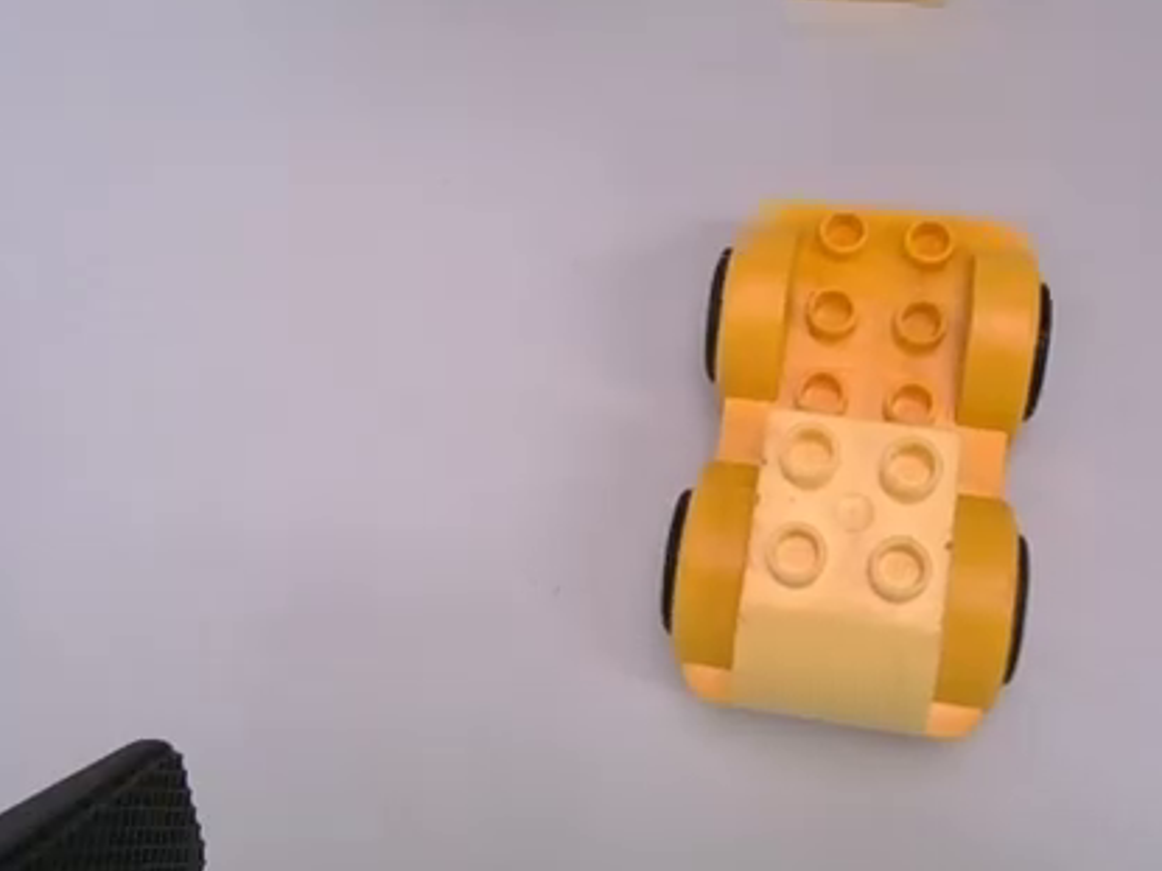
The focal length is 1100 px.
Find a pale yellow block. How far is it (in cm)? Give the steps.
Position in the image: (849, 544)
Edges: (828, 719), (867, 425)
Size in pixels = √((867 - 828)² + (719 - 425)²) = 297 px
Actual size ≈ 4.7 cm
Depth = focal length · actual size / size in pixels = 1100 · 4.7 / 297 = 17.4 cm
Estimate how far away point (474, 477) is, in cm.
22.0
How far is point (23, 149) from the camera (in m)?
0.253
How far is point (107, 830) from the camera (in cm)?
8.1
